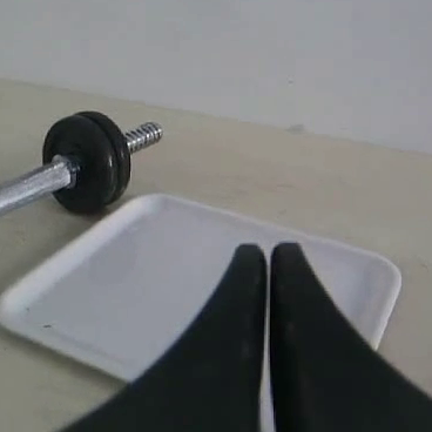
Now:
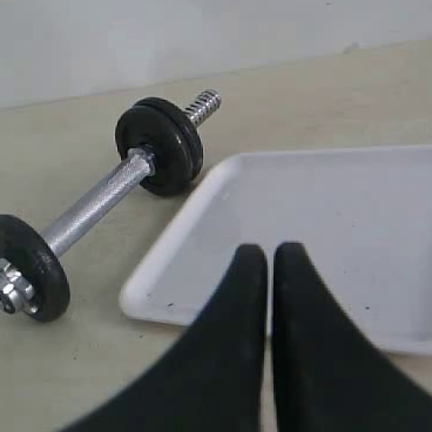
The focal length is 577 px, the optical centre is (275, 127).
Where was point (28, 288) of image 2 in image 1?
out of view
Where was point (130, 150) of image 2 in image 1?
[57, 157]
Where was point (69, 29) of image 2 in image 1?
[32, 16]
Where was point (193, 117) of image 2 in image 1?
[130, 144]
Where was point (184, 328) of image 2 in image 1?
[54, 354]
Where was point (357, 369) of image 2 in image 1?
on the gripper
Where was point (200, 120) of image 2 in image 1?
[135, 148]
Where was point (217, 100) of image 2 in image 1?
[159, 135]
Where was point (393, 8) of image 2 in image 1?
[346, 107]
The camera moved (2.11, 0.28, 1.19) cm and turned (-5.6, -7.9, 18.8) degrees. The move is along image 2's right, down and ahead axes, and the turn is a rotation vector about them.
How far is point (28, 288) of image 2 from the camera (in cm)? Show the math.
In image 1: out of view, so can't triangulate
Depth by eye ≈ 42.1 cm
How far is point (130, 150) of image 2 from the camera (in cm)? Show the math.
In image 1: (57, 157)
Lens distortion: small
Corrected for the turn = (57, 157) rotated by (5.6, 7.9, -18.8) degrees = (155, 154)
Disparity in x = 155 - 130 = 25 px
Pixels from centre = 155 - 275 = -120 px
Depth = (focal length · move right - pixels from centre · move ahead) / disparity = (577 · 2.11 - (-120) · 1.19) / 25 = (1217.47 - (-142.8)) / 25 = 1360.27 / 25 = 54.4 cm
